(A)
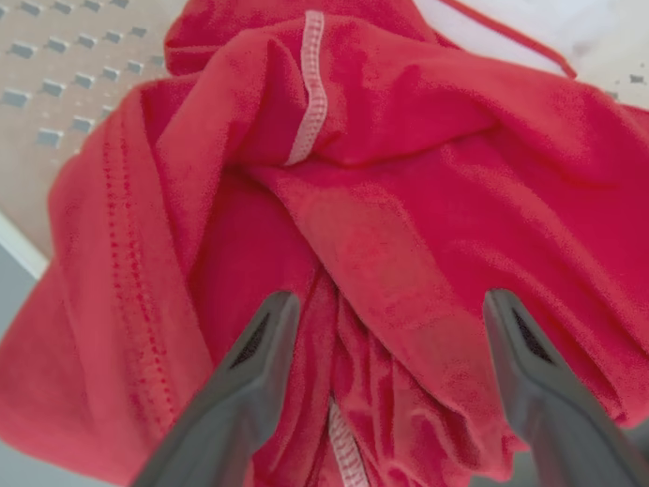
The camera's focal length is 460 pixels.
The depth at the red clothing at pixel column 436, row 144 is 5.7 inches.
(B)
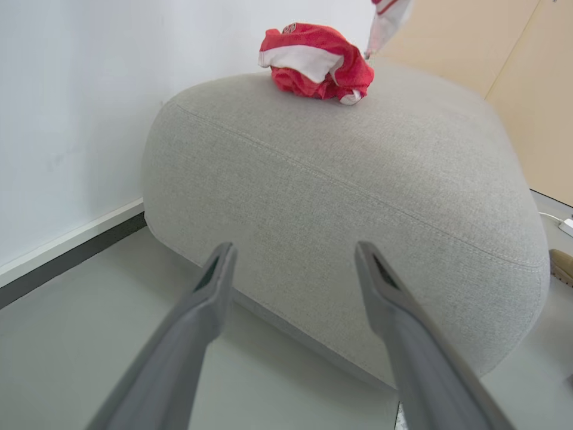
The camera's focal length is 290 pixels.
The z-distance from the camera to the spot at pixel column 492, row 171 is 14.8 inches.
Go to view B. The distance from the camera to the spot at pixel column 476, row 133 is 18.5 inches.
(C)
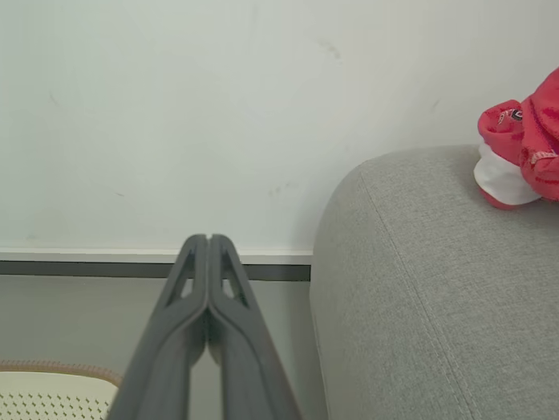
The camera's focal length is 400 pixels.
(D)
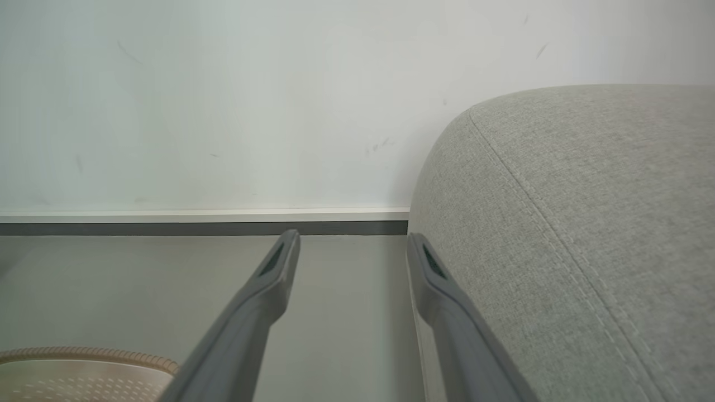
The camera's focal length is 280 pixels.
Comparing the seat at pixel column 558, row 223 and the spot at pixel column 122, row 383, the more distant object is the spot at pixel column 122, row 383.
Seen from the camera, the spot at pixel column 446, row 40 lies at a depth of 13.8 inches.
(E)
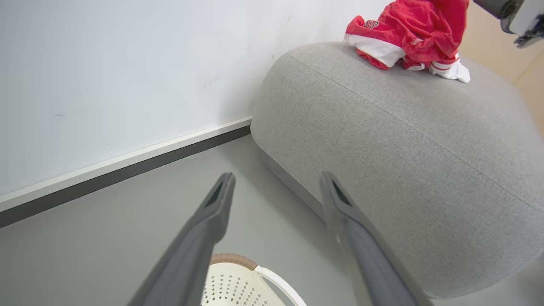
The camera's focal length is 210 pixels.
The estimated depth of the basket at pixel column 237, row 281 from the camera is 12.1 inches.
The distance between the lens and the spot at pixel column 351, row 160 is 14.0 inches.
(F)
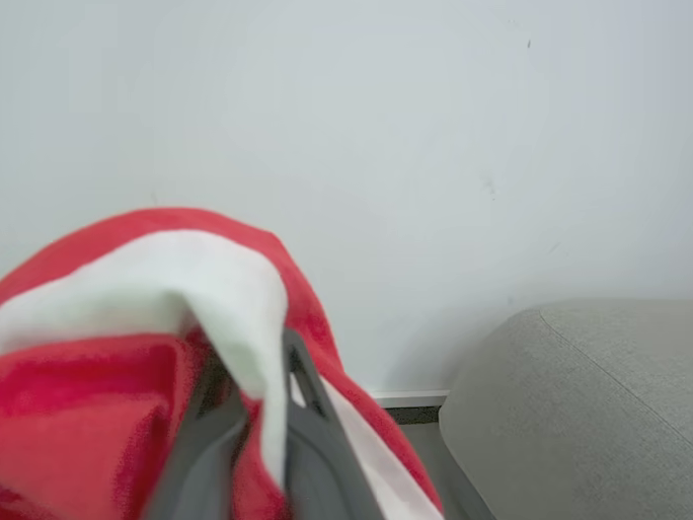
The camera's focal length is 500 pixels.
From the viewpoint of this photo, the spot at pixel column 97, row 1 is 17.1 inches away.
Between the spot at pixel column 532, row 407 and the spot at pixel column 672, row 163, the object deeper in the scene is the spot at pixel column 672, row 163.
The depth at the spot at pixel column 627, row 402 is 20.7 inches.
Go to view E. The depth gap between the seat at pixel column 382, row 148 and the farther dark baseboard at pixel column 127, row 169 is 6.2 inches.
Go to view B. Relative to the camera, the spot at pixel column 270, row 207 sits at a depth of 13.5 inches.
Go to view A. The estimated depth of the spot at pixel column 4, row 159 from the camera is 5.3 inches.
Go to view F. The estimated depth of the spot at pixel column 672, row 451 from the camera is 18.9 inches.
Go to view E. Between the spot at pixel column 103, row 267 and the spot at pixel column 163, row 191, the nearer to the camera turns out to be the spot at pixel column 103, row 267.
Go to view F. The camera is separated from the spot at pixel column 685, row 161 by 32.5 inches.
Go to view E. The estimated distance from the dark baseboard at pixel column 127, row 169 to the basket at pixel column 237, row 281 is 14.6 inches.
